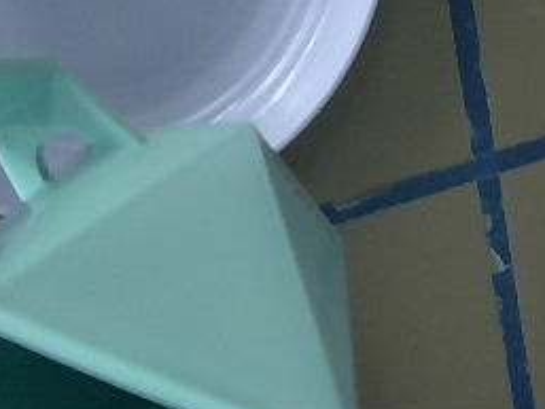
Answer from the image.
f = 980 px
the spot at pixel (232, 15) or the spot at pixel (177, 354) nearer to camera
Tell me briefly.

Going with the spot at pixel (177, 354).

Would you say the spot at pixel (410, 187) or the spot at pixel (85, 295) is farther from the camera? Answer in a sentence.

I think the spot at pixel (410, 187).

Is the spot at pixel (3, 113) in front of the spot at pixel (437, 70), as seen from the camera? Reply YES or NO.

YES

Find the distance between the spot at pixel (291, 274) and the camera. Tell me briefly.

6.1 inches, roughly.

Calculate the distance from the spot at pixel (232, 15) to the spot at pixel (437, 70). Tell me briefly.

3.4 inches or so.

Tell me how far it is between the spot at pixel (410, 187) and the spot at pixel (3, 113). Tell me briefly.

Best guess: 8.3 inches.

